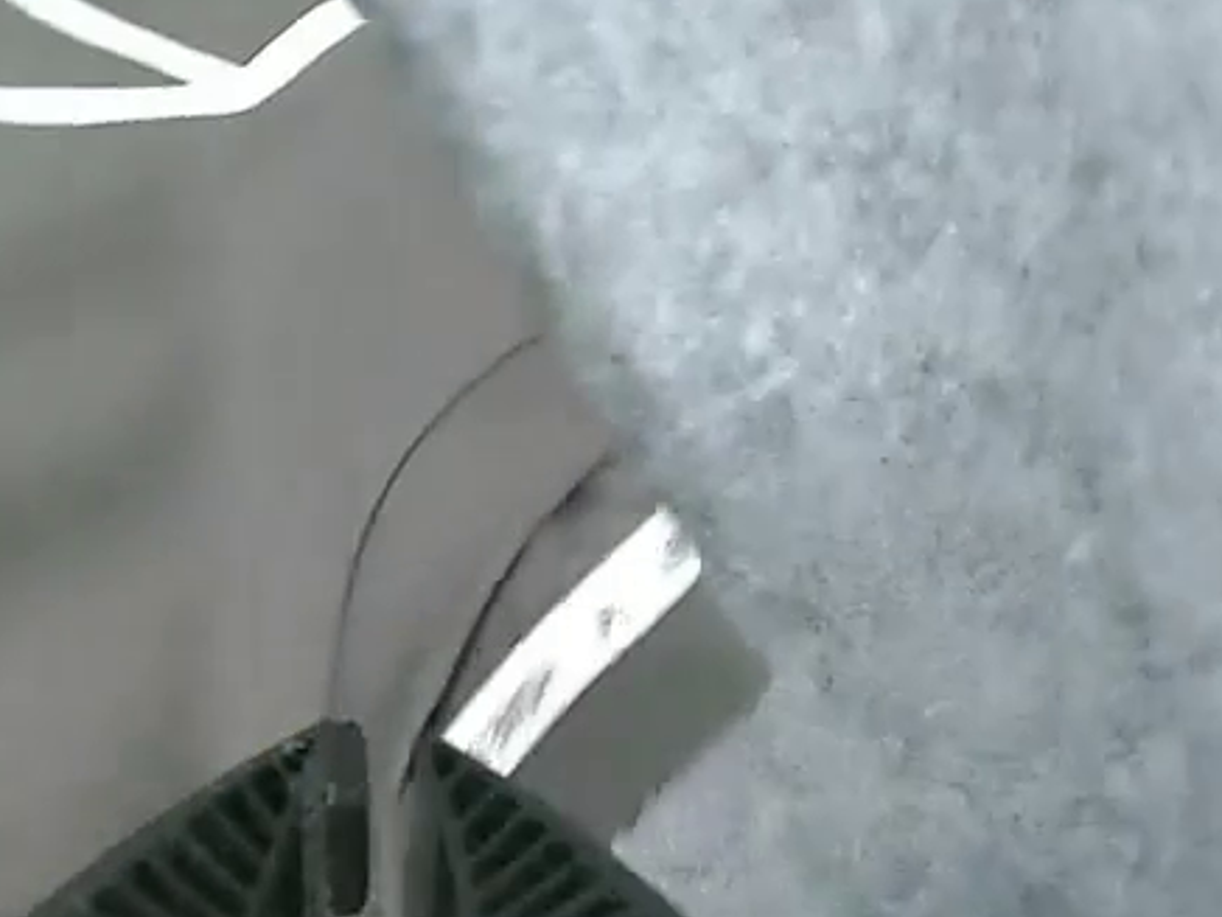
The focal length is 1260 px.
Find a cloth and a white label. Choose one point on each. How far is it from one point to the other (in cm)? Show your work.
Cloth: at (15, 447), depth ≈ 18.7 cm
White label: at (573, 629), depth ≈ 19.1 cm
Offset in the image plane ≈ 8.7 cm
Depth offset = 19.1 - 18.7 = 0.4 cm
Distance = √(offset in the image plane² + depth offset²) = √(8.7² + 0.4²) = 8.7 cm
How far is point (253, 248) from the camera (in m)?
0.186
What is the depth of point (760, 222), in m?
0.196
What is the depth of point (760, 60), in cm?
19.2
